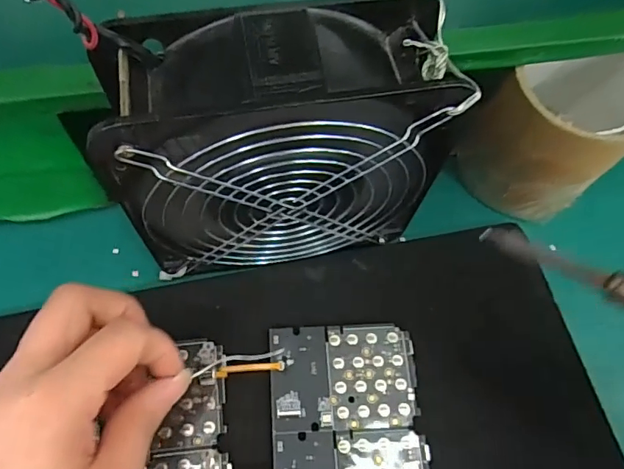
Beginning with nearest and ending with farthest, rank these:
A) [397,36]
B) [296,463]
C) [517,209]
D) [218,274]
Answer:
[397,36], [296,463], [218,274], [517,209]

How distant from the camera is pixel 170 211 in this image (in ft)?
0.717

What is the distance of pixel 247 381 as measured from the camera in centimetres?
26.3

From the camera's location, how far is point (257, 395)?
10.26 inches

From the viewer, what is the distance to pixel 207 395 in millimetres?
257

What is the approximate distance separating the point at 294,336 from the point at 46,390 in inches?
5.40

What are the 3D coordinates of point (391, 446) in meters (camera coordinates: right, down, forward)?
(0.042, 0.111, 0.254)

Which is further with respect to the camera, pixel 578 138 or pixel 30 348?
pixel 578 138

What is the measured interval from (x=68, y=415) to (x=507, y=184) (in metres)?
0.267

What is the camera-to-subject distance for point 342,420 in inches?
10.15

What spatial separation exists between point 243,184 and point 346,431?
14.3 centimetres

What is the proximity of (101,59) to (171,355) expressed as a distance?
0.426 ft

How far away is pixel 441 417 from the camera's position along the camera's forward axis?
0.264 meters

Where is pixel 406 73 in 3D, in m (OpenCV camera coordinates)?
(0.040, -0.068, 0.207)

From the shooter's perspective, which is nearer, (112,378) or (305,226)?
(112,378)

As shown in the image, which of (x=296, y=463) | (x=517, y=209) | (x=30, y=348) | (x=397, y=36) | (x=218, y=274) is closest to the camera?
(x=30, y=348)

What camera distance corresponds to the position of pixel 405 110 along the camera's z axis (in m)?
0.192

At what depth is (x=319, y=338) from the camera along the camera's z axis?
0.904 feet

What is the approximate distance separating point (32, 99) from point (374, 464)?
24.3 centimetres

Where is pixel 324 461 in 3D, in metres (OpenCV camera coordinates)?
(0.006, 0.117, 0.249)

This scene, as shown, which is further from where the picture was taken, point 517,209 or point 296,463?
point 517,209

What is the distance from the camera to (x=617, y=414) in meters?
0.302

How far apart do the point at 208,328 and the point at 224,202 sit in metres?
0.089
